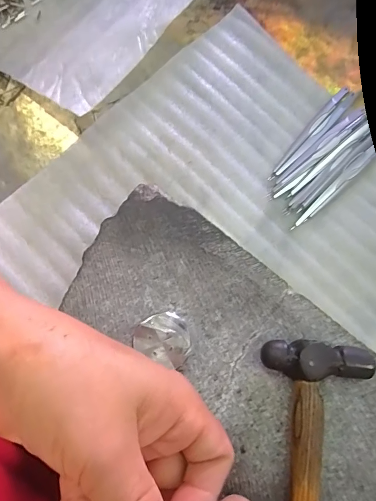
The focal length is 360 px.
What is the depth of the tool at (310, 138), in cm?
31.4
